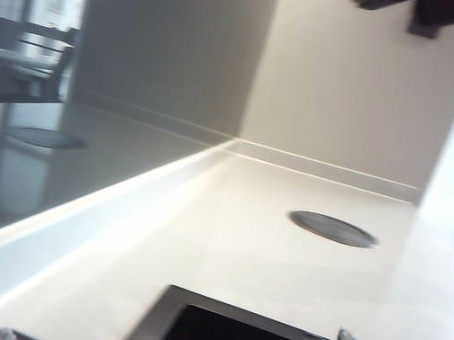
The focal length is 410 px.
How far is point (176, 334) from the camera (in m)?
0.35
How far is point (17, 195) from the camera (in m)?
0.33
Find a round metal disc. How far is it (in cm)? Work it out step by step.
Position in the image: (328, 227)
Endpoints: (289, 214), (376, 243)
Size in the image = √((376 − 289)² + (243 − 214)²) = 92 px
Physical size ≈ 16.5 cm
Distance from the camera = focal length × physical size / size in the image = 410 × 16.5 / 92 = 73.5 cm
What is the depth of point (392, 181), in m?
1.27
